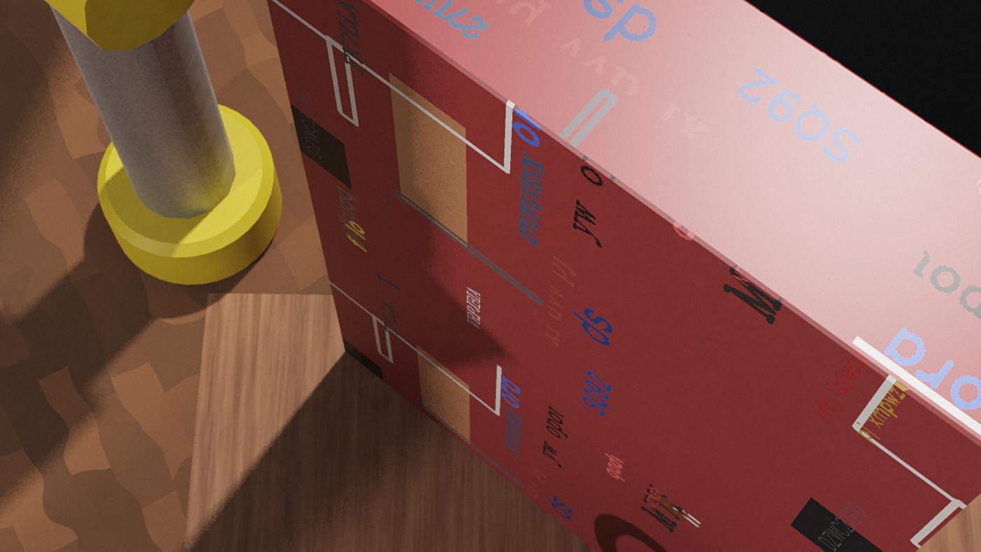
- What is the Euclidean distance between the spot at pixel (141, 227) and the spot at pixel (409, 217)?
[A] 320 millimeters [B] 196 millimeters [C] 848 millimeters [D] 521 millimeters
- B
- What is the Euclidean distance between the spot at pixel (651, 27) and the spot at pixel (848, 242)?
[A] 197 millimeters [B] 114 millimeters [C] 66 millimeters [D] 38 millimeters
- C
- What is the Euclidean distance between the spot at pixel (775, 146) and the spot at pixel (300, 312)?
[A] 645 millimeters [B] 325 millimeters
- B
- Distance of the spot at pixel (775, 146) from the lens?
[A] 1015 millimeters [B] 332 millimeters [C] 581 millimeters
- B
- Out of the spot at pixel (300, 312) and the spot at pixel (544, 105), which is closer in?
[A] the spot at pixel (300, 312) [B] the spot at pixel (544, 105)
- B
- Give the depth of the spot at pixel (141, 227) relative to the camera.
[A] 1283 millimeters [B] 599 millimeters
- B
